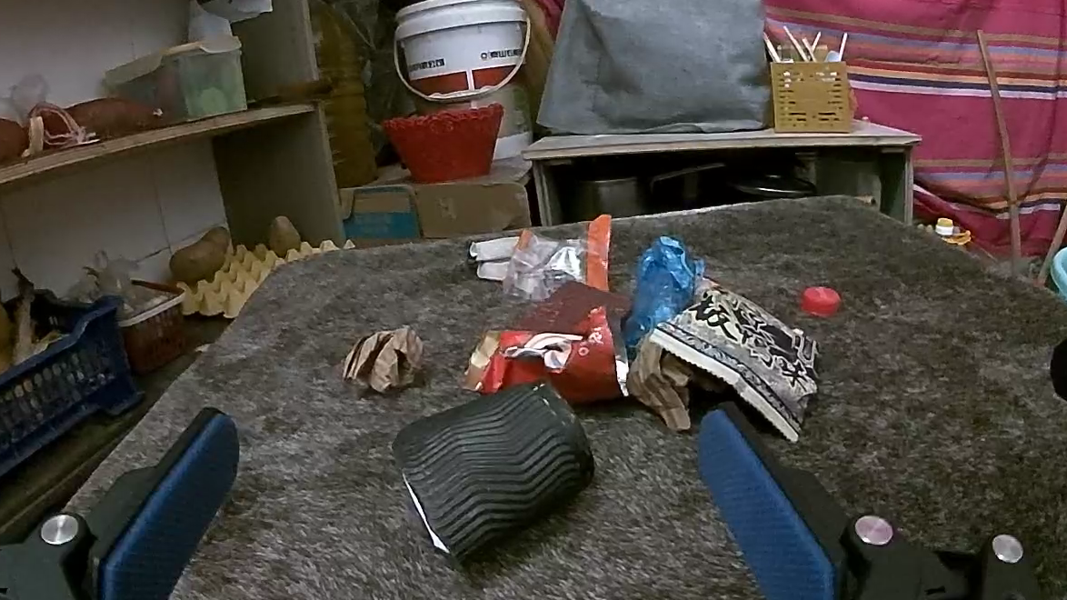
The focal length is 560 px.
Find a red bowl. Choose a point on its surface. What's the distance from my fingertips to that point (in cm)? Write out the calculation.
Where the fingertips would meet: at (464, 401), depth ≈ 13.1 cm
Red bowl: at (444, 141), depth ≈ 100.3 cm
Ahead = object depth - fingertip depth = 100.3 - 13.1 = 87.2 cm
Right of the fingertips ≈ -3.7 cm
Down from the fingertips ≈ -24.1 cm
Total distance = √(ahead² + right² + down²) = √(87.2² + (-3.7)² + (-24.1)²) = 90.5 cm
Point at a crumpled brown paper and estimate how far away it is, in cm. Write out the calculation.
Location: (385, 359)
Edges: (341, 372), (422, 352)
Apparent span = √((422 - 341)² + (372 - 352)²) = 83 px
Real span ≈ 5.4 cm
Depth = focal length × real span / apparent span = 560 × 5.4 / 83 = 36.4 cm
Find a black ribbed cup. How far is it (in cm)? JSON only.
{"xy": [494, 479], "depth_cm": 20.4}
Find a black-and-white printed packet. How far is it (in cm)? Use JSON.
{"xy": [747, 345], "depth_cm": 25.7}
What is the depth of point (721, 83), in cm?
94.5
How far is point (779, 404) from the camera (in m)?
0.242
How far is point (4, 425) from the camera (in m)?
0.387
